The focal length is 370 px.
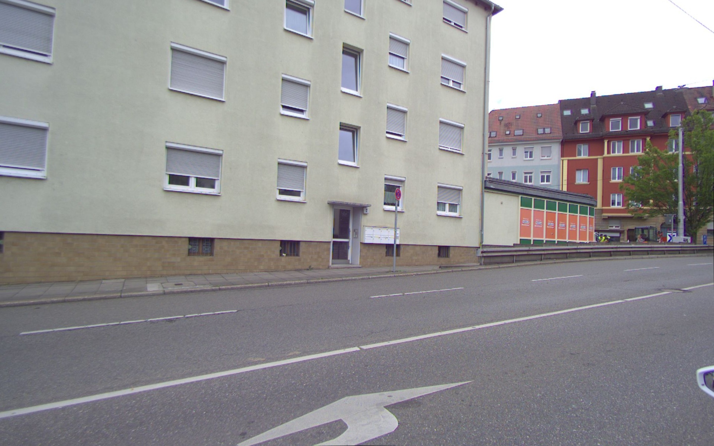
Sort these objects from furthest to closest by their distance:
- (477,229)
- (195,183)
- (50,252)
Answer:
1. (477,229)
2. (195,183)
3. (50,252)

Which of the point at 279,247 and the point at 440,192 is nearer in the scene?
the point at 279,247

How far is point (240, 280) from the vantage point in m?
10.2

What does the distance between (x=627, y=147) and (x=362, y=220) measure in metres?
48.6

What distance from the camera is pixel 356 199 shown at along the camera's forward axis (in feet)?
47.3

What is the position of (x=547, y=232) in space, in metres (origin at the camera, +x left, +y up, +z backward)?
(-10.92, -0.37, -21.23)

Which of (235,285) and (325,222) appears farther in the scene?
(325,222)

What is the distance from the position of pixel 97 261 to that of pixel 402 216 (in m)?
10.7

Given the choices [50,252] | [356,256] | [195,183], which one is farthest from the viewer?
[356,256]

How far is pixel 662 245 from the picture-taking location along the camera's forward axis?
24.1 m

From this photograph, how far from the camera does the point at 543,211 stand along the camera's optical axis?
21031 mm

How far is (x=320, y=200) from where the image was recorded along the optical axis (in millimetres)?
13589

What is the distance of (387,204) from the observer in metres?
15.4

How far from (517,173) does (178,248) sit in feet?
166

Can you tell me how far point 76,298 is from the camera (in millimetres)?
8049

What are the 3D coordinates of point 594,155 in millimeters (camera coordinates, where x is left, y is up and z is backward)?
(-31454, 8997, -48961)

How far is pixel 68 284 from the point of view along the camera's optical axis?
9179 millimetres

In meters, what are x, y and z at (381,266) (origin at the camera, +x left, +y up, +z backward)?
(-0.83, -1.50, -13.94)

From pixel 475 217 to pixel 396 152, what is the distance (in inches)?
219

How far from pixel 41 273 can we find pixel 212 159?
5.26 m

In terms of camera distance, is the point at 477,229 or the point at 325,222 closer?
the point at 325,222

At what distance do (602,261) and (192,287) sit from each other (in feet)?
56.2

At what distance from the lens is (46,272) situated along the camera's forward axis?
9500 mm
